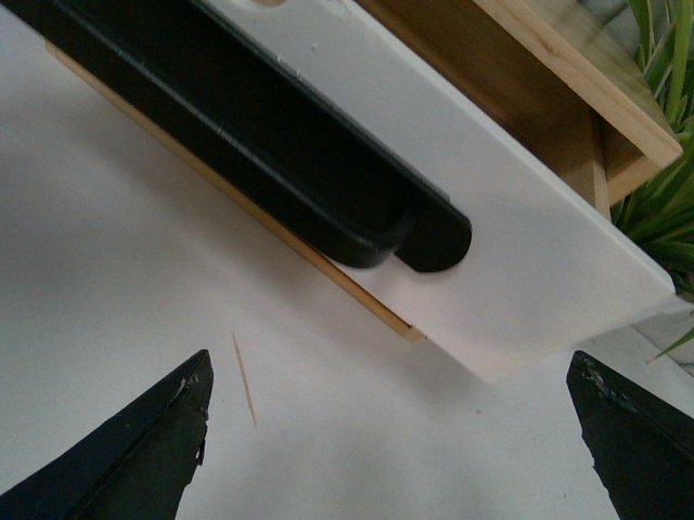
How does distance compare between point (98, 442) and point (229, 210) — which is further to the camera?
point (229, 210)

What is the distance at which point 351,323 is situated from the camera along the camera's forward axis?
0.312m

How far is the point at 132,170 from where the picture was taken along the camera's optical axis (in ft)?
0.960

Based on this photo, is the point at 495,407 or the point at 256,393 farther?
the point at 495,407

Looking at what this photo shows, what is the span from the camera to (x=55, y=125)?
11.13 inches

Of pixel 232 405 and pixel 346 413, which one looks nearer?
pixel 232 405

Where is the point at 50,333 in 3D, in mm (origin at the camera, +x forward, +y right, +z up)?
(214, -149, -34)

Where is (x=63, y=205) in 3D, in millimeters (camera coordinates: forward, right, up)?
(255, -169, 36)

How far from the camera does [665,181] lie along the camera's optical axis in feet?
1.039

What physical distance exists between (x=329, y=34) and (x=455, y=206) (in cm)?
6.4

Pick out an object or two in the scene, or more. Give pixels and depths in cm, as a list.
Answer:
- thin wooden stick [245,381]: 25.0 cm

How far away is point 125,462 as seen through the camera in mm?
67

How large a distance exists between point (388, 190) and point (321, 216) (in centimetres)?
2.8

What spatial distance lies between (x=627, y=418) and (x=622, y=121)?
15.9cm

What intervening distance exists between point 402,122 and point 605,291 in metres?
0.081

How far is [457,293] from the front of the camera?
15.4cm

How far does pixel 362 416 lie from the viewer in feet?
0.901

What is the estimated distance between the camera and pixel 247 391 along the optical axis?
247mm
